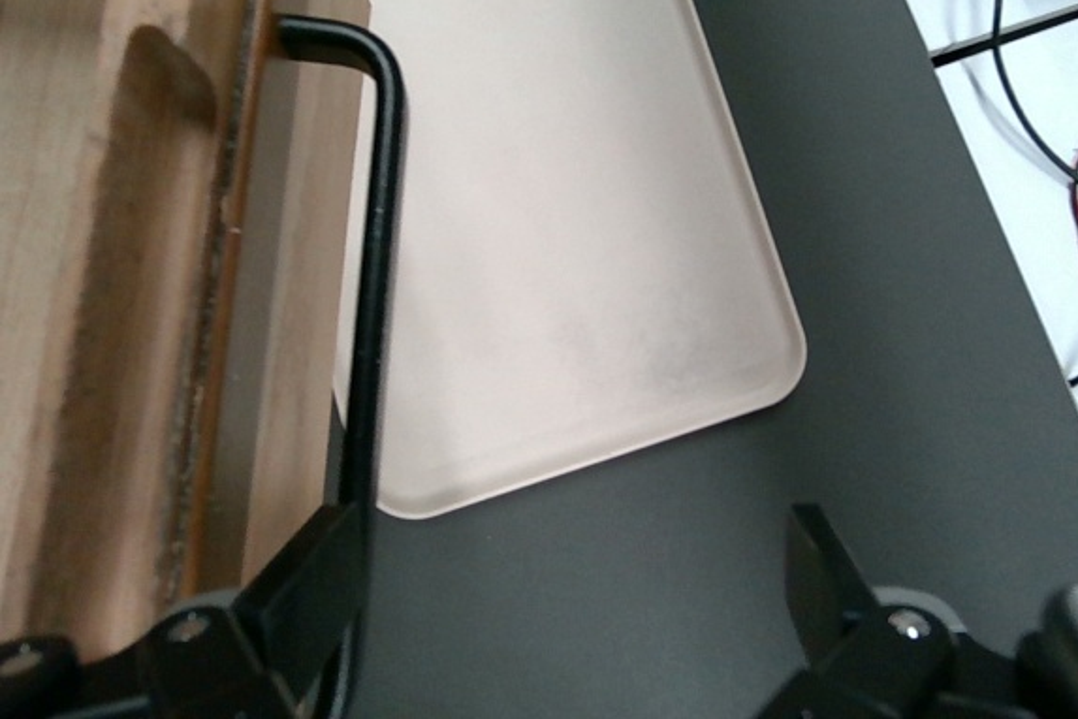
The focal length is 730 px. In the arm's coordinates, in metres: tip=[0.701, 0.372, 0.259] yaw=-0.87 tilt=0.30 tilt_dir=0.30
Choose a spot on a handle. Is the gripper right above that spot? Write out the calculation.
Handle: pixel (377, 287)
Where the gripper would land: (543, 430)
Gap right in the picture ≈ -0.040 m
Gap up in the picture ≈ 0.050 m
Picture right, in the arm's axes = (cos(yaw), sin(yaw)) = (cos(-0.87), sin(-0.87)) = (0.645, -0.764)
Picture up, in the arm's axes = (-sin(yaw), cos(yaw)) = (0.764, 0.645)
Move = gap right * picture right + gap up * picture up = -0.040 * (0.645, -0.764) + 0.050 * (0.764, 0.645) = (0.012, 0.063) m
Target = tip + move = (0.701, 0.372) + (0.012, 0.063) = (0.713, 0.435) m
Distance to move = sqrt(0.012^2 + 0.063^2) = 0.064 m
Lined up (within 0.02 m)? 0.064 >= 0.02, so no
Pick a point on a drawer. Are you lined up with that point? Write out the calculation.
Drawer: pixel (111, 287)
Where the gripper would land: (543, 430)
Gap right in the picture ≈ -0.076 m
Gap up in the picture ≈ 0.046 m
Picture right, in the arm's axes = (cos(yaw), sin(yaw)) = (cos(-0.87), sin(-0.87)) = (0.645, -0.764)
Picture up, in the arm's axes = (-sin(yaw), cos(yaw)) = (0.764, 0.645)
Move = gap right * picture right + gap up * picture up = -0.076 * (0.645, -0.764) + 0.046 * (0.764, 0.645) = (-0.014, 0.088) m
Target = tip + move = (0.701, 0.372) + (-0.014, 0.088) = (0.687, 0.460) m
Distance to move = sqrt((-0.014)^2 + 0.088^2) = 0.089 m
Lined up (within 0.02 m)? 0.089 >= 0.02, so no
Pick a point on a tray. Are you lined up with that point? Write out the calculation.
Tray: pixel (567, 192)
Where the gripper would land: (543, 430)
Gap right in the picture ≈ 0.016 m
Gap up in the picture ≈ 0.140 m
Picture right, in the arm's axes = (cos(yaw), sin(yaw)) = (cos(-0.87), sin(-0.87)) = (0.645, -0.764)
Picture up, in the arm's axes = (-sin(yaw), cos(yaw)) = (0.764, 0.645)
Move = gap right * picture right + gap up * picture up = 0.016 * (0.645, -0.764) + 0.140 * (0.764, 0.645) = (0.117, 0.078) m
Target = tip + move = (0.701, 0.372) + (0.117, 0.078) = (0.818, 0.450) m
Distance to move = sqrt(0.117^2 + 0.078^2) = 0.141 m
Lined up (within 0.02 m)? 0.141 >= 0.02, so no
